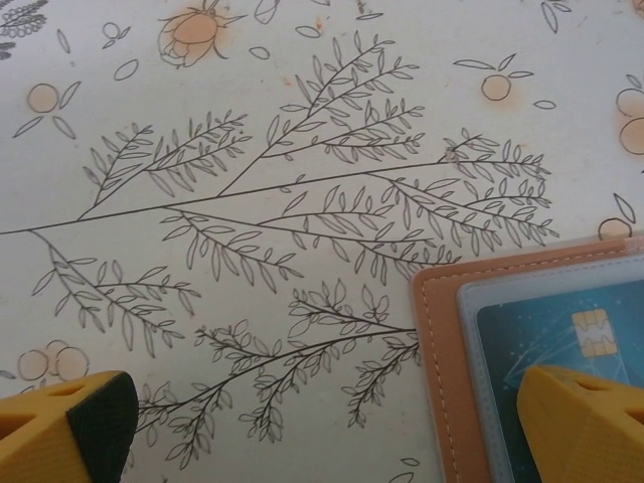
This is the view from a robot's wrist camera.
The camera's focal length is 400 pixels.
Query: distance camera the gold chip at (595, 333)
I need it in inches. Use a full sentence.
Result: The distance between the lens and the gold chip at (595, 333) is 4.0 in.
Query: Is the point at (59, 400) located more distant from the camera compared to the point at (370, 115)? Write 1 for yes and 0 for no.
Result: 0
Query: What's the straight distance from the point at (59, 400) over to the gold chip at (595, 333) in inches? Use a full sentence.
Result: The real-world distance between the point at (59, 400) and the gold chip at (595, 333) is approximately 4.9 in.
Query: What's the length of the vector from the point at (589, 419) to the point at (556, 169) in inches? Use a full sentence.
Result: Measured in 3D, the distance from the point at (589, 419) to the point at (556, 169) is 2.7 in.
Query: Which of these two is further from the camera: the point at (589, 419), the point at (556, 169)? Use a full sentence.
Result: Checking the point at (589, 419) against the point at (556, 169), the farther from the camera turns out to be the point at (556, 169).
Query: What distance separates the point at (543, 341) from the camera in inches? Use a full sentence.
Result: The distance between the lens and the point at (543, 341) is 4.0 in.
